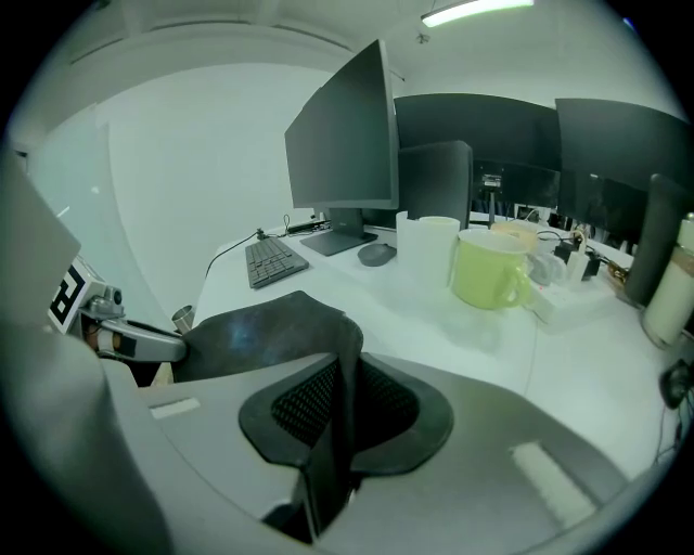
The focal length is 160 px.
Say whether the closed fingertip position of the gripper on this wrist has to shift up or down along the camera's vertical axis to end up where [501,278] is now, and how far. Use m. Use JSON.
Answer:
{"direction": "up", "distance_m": 0.050}

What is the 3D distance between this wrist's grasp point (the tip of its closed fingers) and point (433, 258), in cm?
19.2

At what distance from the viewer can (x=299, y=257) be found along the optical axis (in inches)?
15.17

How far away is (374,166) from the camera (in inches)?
9.84

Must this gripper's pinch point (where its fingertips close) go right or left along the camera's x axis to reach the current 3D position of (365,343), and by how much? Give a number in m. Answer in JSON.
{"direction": "right", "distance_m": 0.026}

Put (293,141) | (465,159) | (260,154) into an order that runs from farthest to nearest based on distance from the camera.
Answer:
(260,154) > (293,141) > (465,159)

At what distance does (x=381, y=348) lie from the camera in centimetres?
16.3

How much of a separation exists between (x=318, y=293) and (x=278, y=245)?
0.328 metres

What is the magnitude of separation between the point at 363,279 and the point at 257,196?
1.562m

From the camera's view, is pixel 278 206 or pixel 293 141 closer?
pixel 293 141

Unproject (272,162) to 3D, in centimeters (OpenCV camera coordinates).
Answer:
(-73.5, -109.1, 130.8)

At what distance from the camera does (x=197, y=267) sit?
1.203 metres

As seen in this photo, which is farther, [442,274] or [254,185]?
[254,185]

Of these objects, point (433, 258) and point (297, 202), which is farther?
point (297, 202)

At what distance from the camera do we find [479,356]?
131 mm

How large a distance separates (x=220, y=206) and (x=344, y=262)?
151.8 cm

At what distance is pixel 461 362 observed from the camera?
0.432 ft

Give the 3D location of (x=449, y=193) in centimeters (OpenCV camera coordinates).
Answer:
(23.8, -19.3, 32.8)

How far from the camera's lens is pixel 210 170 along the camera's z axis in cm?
102.6

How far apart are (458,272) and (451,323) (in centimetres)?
7.3

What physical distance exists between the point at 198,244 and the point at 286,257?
1.440m

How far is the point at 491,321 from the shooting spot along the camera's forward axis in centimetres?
16.4

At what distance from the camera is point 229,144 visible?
1030 mm

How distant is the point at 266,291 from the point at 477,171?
0.683m

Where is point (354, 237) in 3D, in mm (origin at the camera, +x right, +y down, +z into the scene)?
(16, -114, 492)

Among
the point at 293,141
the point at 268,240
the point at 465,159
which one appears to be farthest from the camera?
the point at 268,240

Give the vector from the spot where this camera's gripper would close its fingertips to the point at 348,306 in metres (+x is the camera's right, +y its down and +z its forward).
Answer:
(0.006, -0.008, 0.127)
